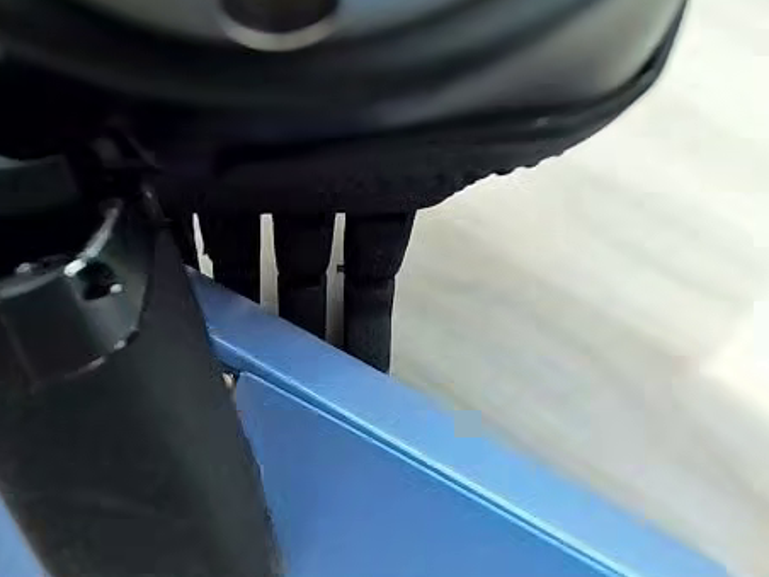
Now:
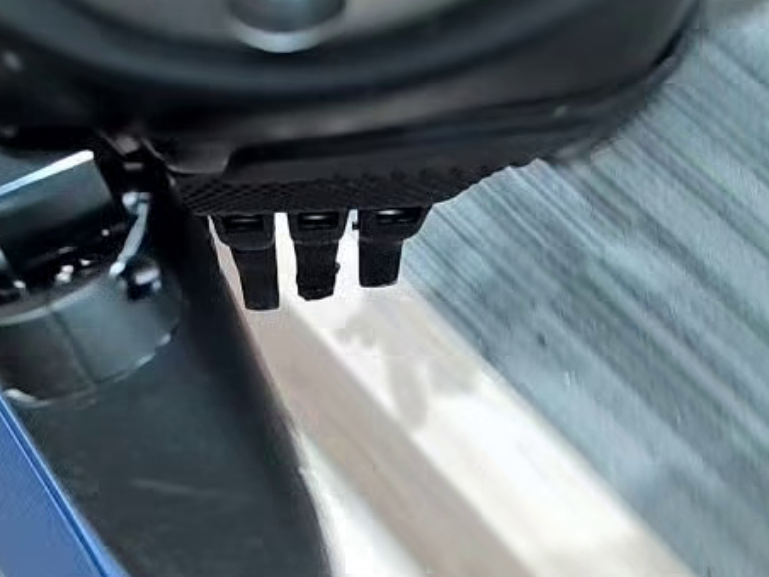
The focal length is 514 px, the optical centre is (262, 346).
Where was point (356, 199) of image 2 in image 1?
on the gripper
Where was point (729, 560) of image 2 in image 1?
out of view
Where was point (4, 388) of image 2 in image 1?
on the gripper
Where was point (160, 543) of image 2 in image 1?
on the gripper
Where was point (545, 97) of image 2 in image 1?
on the gripper
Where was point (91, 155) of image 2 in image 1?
moved
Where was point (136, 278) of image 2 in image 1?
moved
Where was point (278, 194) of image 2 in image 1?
on the gripper
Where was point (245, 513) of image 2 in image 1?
on the gripper
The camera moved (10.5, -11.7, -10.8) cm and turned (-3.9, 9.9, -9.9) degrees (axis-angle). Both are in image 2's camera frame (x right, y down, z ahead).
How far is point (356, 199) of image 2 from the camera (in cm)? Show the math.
In image 1: it moves with the camera, so can't triangulate
Depth ≈ 7.1 cm
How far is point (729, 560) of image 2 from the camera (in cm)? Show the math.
In image 1: out of view, so can't triangulate
Depth ≈ 50.3 cm
